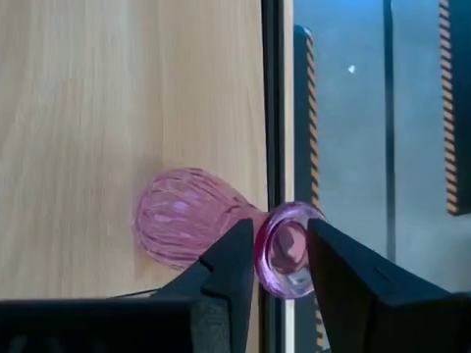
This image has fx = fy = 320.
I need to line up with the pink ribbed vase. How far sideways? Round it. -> 0.05 m to the left
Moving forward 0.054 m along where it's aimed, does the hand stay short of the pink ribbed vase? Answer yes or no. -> Yes
